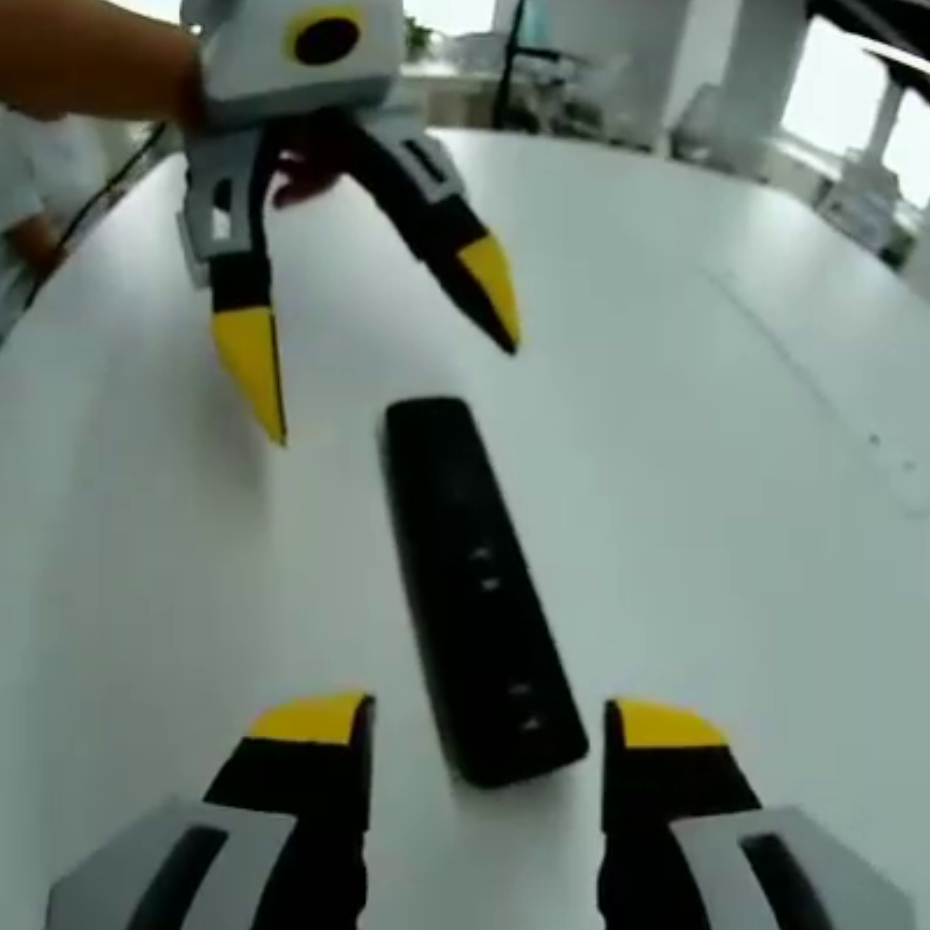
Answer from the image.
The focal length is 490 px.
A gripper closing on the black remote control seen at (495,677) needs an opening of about 4 centimetres.
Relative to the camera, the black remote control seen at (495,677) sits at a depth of 13 centimetres.
